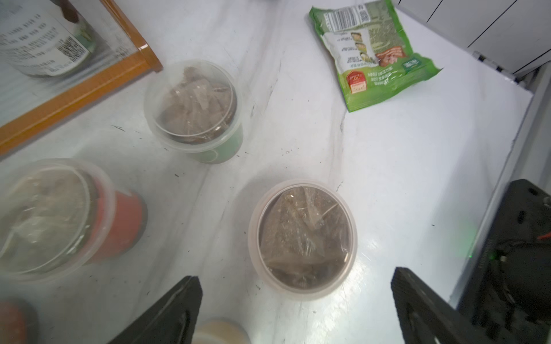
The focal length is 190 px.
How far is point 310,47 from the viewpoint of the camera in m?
0.24

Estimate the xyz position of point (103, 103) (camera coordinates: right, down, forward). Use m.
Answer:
(-0.188, -0.067, 0.203)

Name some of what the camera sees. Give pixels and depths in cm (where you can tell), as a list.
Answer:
- clear-lidded tub (302, 235)
- green snack bag (372, 54): 23.1 cm

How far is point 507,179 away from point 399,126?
0.13m

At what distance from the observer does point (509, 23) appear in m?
0.26

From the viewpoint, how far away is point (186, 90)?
0.14 metres

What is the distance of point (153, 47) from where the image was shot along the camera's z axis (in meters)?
0.22

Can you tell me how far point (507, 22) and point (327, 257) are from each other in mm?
396

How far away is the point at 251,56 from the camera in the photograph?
0.23 meters

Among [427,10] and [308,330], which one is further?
[427,10]

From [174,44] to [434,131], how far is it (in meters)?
0.32

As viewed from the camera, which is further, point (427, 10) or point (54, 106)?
point (427, 10)

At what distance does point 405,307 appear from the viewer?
0.09 m

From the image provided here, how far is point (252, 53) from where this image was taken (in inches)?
9.16

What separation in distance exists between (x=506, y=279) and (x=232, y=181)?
27.0 cm

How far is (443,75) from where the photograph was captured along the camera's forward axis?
24.3cm

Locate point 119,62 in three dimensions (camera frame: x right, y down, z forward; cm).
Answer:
(-16.5, -10.4, 19.6)

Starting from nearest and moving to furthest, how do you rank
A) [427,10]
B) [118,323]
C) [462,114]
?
[118,323]
[462,114]
[427,10]
